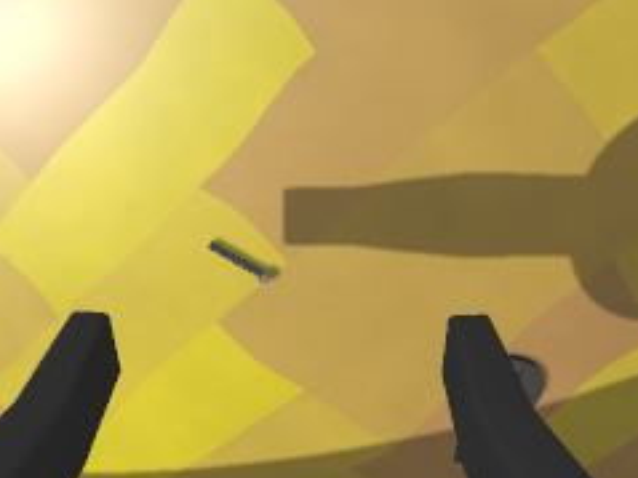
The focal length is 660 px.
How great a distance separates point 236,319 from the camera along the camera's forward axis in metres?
0.210

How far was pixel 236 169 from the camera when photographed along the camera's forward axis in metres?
0.188

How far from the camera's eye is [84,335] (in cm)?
12.8

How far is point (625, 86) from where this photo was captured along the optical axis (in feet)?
0.566

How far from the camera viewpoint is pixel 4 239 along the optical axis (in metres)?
0.201

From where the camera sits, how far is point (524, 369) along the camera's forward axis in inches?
8.35

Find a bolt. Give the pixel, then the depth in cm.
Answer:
[241,263], 19.7 cm

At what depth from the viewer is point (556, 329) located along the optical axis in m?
0.209

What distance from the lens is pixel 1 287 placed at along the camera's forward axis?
20.9 cm
